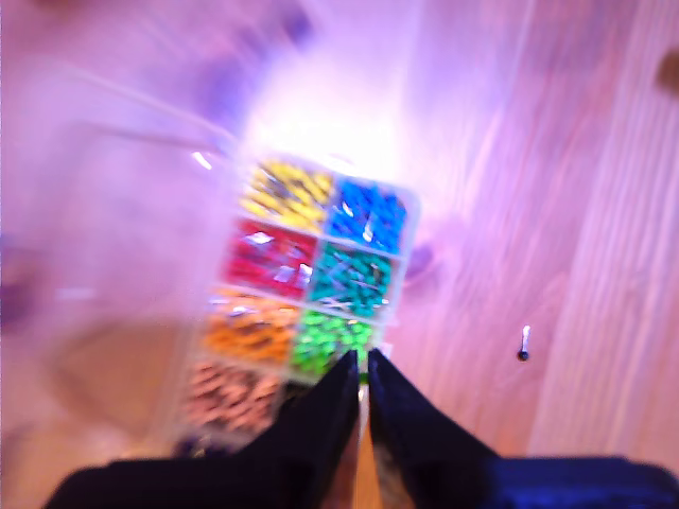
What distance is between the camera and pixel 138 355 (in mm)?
176

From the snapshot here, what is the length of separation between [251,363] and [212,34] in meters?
0.12

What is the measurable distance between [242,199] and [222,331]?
0.157 feet

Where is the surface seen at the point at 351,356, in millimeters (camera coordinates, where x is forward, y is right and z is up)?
(126, 1, -25)

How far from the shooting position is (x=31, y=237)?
17.1cm

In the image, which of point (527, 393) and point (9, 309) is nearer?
point (9, 309)

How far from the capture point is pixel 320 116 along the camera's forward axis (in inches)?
7.27

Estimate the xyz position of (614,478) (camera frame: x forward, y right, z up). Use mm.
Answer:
(54, 30, -24)

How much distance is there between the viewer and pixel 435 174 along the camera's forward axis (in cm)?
19.0

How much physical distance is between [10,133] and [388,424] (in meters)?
0.17

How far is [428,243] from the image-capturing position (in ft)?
0.62

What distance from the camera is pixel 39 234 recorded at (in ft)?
0.56

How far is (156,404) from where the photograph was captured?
177 mm

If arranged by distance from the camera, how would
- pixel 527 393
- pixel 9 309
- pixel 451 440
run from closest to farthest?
pixel 451 440
pixel 9 309
pixel 527 393

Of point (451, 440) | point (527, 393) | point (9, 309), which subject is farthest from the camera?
point (527, 393)

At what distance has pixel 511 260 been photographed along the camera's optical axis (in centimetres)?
19.5

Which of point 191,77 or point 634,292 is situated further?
point 634,292

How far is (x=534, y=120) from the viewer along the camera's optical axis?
7.70 inches

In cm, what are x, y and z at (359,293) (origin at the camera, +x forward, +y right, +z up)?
(17.8, 0.5, -1.2)

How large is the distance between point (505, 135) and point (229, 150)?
0.11 meters

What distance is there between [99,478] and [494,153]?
0.581ft

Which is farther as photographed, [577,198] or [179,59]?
[577,198]

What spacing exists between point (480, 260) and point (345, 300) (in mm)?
59
